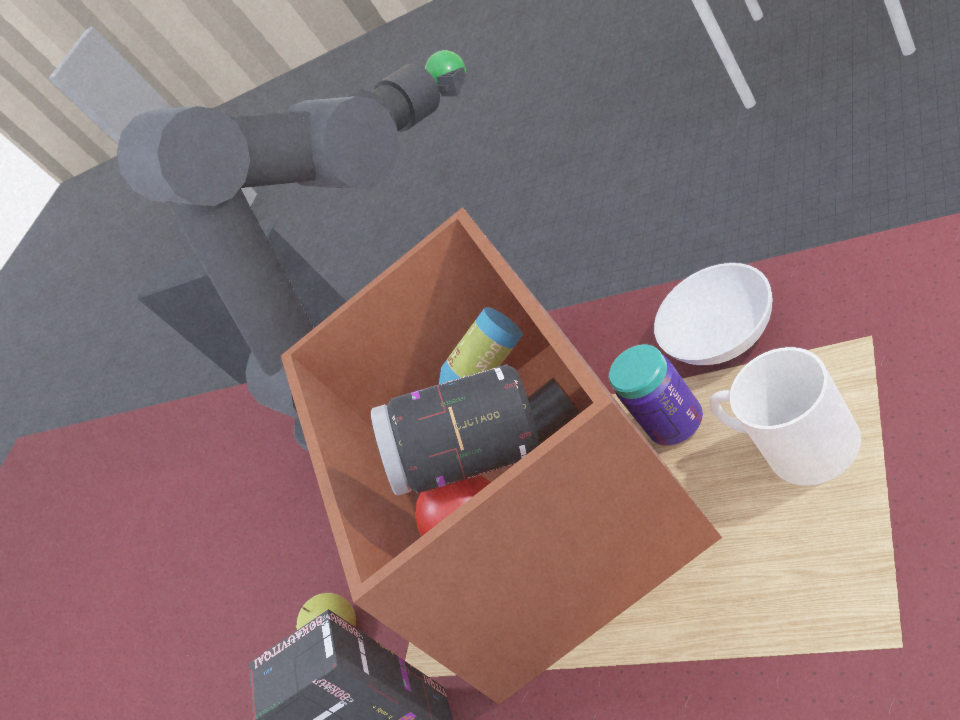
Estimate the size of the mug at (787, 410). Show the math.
True size ≈ 12.3 cm
Opposite edges: (747, 365), (842, 472)
Size in the image = √((842 − 747)² + (472 − 365)²) = 143 px
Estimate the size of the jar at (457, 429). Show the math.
True size ≈ 13.2 cm
Opposite edges: (380, 453), (530, 408)
Size in the image = √((530 − 380)² + (453 − 408)²) = 157 px
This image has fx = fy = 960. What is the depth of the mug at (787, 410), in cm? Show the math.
Depth = focal length × true size ÷ size in the image = 960 × 12.3 ÷ 143 = 82.6 cm
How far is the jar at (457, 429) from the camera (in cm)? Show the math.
Depth = focal length × true size ÷ size in the image = 960 × 13.2 ÷ 157 = 80.7 cm
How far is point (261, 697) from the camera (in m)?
0.812
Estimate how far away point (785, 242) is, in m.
2.072
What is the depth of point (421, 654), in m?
0.984
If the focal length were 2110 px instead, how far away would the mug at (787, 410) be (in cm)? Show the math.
Depth = focal length × true size ÷ size in the image = 2110 × 12.3 ÷ 143 = 181.5 cm
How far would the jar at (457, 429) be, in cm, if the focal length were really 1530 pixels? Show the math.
Depth = focal length × true size ÷ size in the image = 1530 × 13.2 ÷ 157 = 128.6 cm
